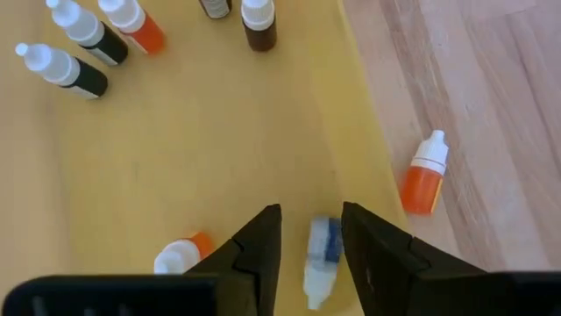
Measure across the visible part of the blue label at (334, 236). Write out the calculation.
True size ≈ 2.2 cm
Endpoints: (332, 261), (337, 218)
Apparent size = √((337 − 332)² + (261 − 218)²) = 43 px
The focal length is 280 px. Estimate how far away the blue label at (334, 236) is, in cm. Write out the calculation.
Distance = focal length × true size / apparent size = 280 × 2.2 / 43 = 14.3 cm
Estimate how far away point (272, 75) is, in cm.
17.0
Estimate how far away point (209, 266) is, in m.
0.061
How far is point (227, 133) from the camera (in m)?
0.168
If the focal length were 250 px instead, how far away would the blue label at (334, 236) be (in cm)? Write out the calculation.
Distance = focal length × true size / apparent size = 250 × 2.2 / 43 = 12.8 cm
